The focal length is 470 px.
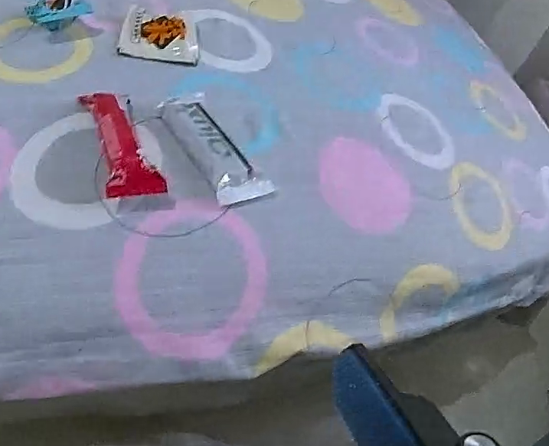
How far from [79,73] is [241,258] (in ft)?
0.68

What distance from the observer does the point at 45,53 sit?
35.0 centimetres

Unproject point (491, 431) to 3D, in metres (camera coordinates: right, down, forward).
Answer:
(0.507, 0.445, 0.894)

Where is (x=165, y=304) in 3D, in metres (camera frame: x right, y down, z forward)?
(-0.064, 0.049, 0.270)

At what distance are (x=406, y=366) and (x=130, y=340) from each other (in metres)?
0.76

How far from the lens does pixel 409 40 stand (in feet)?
2.08

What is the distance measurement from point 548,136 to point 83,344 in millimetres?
736

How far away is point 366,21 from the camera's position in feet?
2.02

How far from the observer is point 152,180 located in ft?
0.93

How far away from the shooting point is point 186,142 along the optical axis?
337 mm

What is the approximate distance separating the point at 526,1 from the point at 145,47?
109.1cm

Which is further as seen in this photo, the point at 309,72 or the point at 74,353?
the point at 309,72

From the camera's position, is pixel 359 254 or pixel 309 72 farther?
pixel 309 72

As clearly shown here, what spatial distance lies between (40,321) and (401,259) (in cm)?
27.1

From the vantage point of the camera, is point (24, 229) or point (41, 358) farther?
point (24, 229)

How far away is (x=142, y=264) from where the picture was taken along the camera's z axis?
0.28m

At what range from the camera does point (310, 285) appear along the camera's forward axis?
32.2 cm

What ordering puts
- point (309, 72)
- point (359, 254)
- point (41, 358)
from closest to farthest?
1. point (41, 358)
2. point (359, 254)
3. point (309, 72)

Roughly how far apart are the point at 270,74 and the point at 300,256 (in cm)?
20.6

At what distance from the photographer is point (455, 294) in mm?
398

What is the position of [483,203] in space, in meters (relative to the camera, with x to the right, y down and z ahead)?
(0.226, -0.020, 0.468)

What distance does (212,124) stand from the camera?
350 millimetres

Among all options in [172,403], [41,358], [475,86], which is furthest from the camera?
[475,86]
